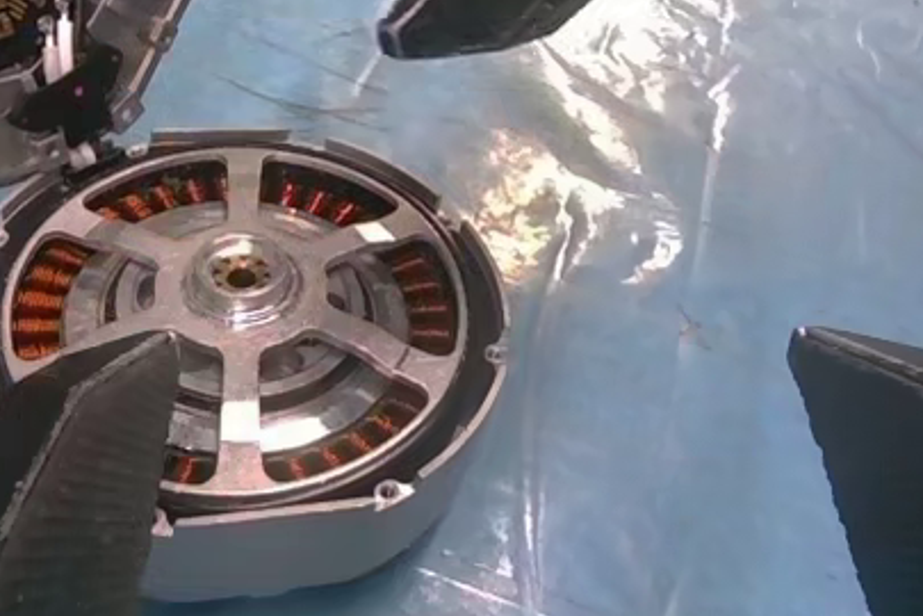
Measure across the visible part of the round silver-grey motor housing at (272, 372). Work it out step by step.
Physical span ≈ 9.1 cm
Edges: (85, 171), (423, 533)
Span in pixels = √((423 - 85)² + (533 - 171)²) = 495 px
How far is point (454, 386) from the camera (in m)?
0.149
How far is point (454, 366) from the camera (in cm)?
15.0
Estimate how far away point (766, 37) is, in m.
0.312
